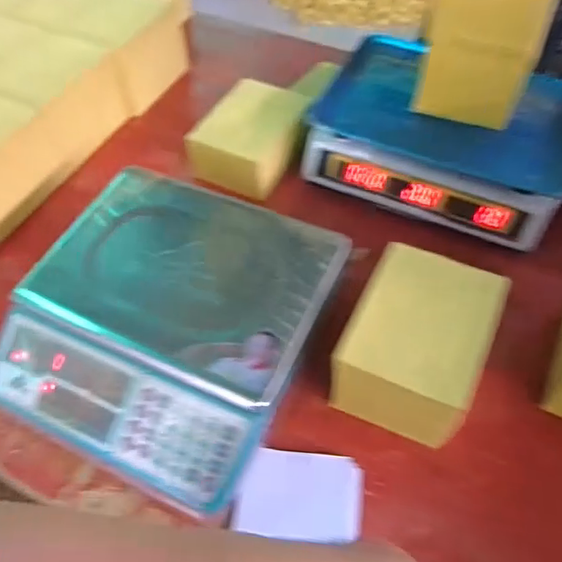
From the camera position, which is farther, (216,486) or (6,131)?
(6,131)

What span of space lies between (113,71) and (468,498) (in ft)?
2.449

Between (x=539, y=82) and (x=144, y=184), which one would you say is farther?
(x=539, y=82)

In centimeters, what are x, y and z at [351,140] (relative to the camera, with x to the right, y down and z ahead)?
(9.2, -18.5, 71.6)

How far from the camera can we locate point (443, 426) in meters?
0.487

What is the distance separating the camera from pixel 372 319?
501 mm

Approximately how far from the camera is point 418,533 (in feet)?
1.569

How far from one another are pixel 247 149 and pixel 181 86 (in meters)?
0.290

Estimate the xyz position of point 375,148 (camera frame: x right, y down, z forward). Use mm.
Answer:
(123, -172, 712)

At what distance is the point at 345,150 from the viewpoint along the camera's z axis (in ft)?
2.349

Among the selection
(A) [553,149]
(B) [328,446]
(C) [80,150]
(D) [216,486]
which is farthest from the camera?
(C) [80,150]

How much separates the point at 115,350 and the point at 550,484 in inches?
17.81

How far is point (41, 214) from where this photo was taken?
2.436 feet

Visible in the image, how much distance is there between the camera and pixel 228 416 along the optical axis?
18.63 inches

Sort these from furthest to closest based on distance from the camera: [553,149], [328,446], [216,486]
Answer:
[553,149]
[328,446]
[216,486]

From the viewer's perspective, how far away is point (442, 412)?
0.473 meters

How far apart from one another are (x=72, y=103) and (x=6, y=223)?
7.84 inches

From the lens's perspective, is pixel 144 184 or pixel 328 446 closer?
pixel 328 446

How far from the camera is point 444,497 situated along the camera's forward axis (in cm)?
50.7

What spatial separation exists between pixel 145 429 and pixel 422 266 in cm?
31.4

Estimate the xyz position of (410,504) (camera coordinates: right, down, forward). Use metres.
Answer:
(0.124, 0.215, 0.496)

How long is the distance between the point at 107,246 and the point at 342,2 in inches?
94.75

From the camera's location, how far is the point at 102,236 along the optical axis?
0.559 m
